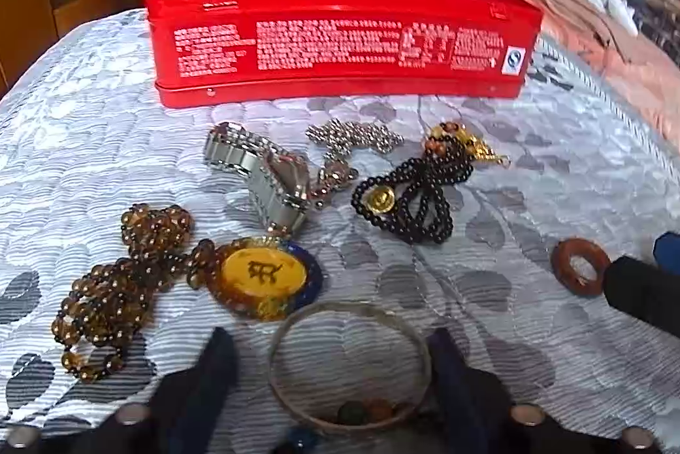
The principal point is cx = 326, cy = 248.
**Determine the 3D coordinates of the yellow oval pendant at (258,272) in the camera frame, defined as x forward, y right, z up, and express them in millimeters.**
132, -25, -11

